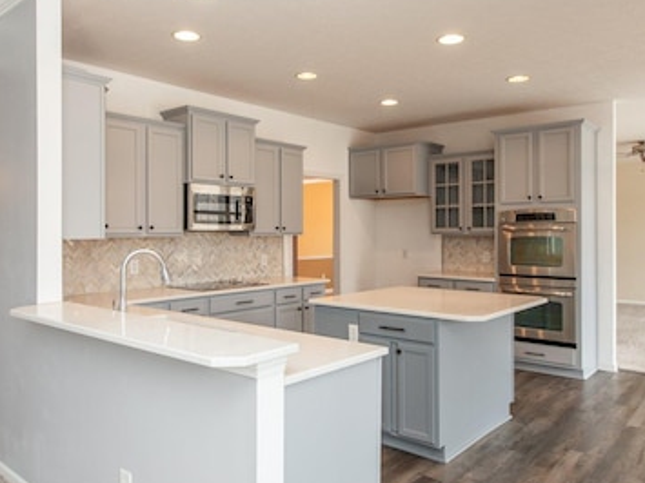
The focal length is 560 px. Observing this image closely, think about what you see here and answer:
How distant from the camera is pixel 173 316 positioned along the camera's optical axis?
2752 mm

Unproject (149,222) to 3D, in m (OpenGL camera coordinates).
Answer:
(-1.33, 0.15, -4.27)

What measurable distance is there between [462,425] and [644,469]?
1.02 m

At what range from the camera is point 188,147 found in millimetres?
4488

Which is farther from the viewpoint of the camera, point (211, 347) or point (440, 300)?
point (440, 300)

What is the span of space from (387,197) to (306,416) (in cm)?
473

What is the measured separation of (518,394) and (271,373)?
3.56 meters

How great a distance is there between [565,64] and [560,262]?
191cm

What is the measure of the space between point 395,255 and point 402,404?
3.59m

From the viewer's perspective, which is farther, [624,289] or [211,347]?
[624,289]

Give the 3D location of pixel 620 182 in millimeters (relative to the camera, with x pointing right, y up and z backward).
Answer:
(5328, 1063, -10036)

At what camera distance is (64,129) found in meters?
3.22

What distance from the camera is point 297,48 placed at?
375 cm

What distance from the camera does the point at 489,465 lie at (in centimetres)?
327

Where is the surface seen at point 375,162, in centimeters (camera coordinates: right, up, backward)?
(61, 92, -649)

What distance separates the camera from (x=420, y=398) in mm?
3313

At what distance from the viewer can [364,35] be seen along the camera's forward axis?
3.52 meters

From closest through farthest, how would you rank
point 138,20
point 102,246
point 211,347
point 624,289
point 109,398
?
point 211,347 < point 109,398 < point 138,20 < point 102,246 < point 624,289

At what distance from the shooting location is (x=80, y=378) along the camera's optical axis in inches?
95.8

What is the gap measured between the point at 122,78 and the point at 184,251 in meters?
1.51

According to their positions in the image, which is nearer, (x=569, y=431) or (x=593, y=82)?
(x=569, y=431)

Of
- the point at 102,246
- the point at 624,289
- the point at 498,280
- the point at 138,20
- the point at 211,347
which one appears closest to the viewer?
the point at 211,347

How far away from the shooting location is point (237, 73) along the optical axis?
437 centimetres
